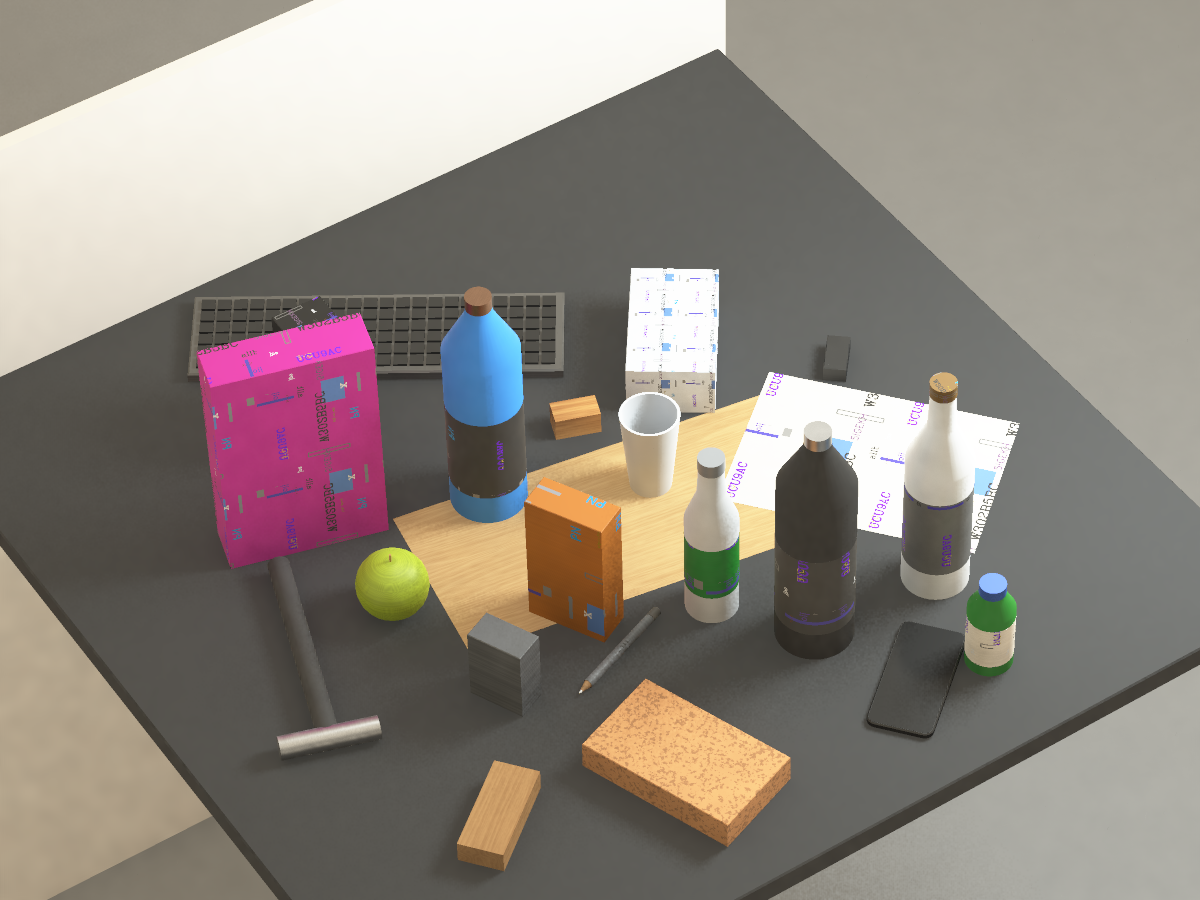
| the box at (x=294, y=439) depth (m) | 4.98 |
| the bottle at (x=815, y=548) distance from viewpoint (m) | 4.85 |
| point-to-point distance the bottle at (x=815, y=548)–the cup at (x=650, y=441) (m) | 0.30 |
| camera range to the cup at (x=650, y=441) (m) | 5.07 |
